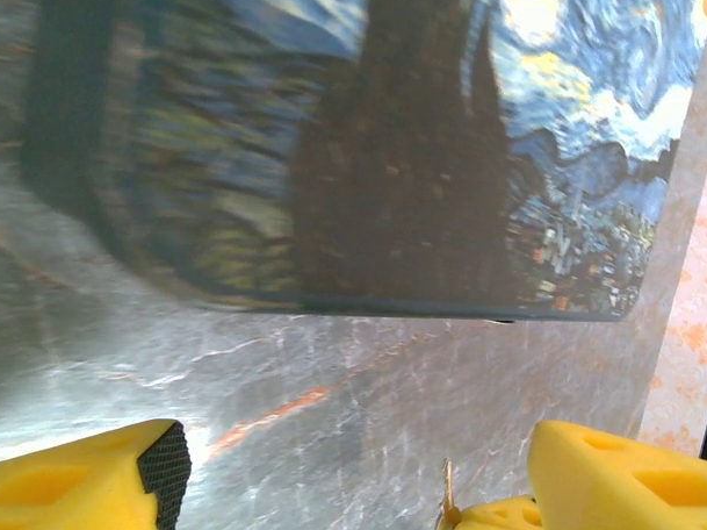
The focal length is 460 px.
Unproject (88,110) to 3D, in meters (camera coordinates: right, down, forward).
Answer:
(-0.023, -0.013, 0.040)

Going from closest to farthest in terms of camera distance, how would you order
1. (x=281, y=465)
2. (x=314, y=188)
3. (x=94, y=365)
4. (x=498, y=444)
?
(x=314, y=188) < (x=94, y=365) < (x=281, y=465) < (x=498, y=444)

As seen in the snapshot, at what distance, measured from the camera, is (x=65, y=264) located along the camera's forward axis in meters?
0.103

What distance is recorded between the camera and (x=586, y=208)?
0.368 ft

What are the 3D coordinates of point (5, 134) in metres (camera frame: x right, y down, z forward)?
(-0.071, -0.027, 0.092)

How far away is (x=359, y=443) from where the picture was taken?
0.188 m

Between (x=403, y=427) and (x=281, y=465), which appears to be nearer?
(x=281, y=465)

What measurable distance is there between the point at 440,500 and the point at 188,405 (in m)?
0.171

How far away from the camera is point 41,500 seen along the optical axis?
0.228 feet

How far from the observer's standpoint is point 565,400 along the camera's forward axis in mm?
349

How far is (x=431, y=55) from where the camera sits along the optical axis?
0.210 feet

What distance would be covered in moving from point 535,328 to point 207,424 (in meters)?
0.217

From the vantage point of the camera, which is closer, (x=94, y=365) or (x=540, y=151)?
(x=540, y=151)

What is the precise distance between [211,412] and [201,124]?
0.113 metres

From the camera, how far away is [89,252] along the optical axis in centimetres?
10.6

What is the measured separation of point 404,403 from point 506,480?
0.148 m

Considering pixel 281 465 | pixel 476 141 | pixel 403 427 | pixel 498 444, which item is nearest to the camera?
pixel 476 141

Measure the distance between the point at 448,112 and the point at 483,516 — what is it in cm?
14.1

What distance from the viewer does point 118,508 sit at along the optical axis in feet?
0.221

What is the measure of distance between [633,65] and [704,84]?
17.41 inches

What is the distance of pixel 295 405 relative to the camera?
0.524ft

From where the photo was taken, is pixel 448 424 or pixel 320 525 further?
pixel 448 424

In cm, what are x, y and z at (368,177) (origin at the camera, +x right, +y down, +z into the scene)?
(0.2, -1.2, 6.0)
